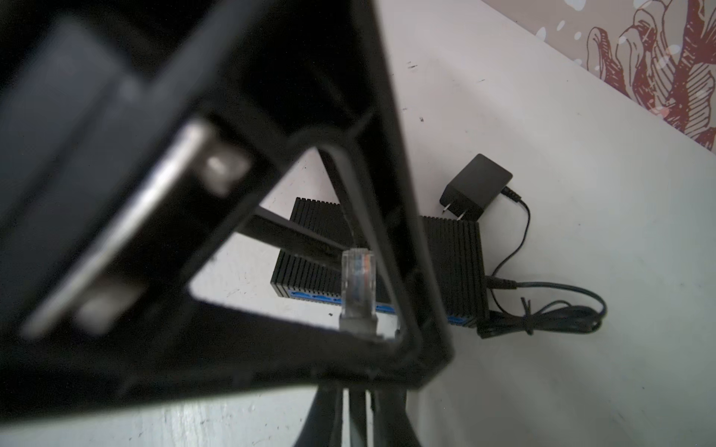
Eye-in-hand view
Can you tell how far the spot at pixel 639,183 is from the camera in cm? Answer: 24.4
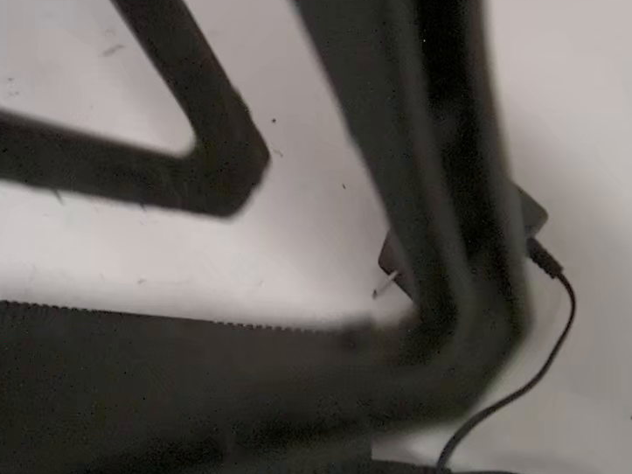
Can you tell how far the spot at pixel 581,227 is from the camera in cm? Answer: 24.1
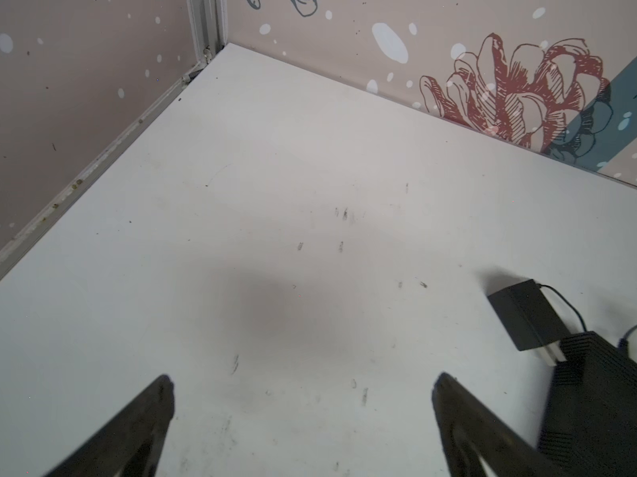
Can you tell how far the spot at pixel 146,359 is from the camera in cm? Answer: 18.5
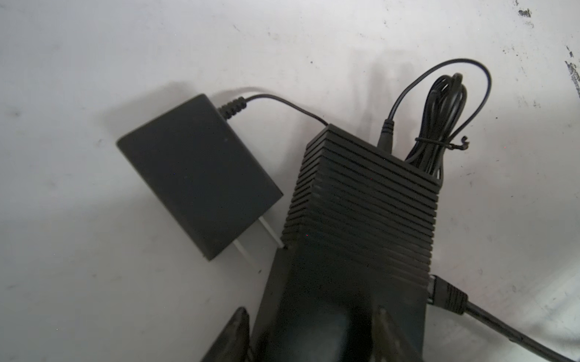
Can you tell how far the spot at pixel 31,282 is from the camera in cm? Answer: 8.8
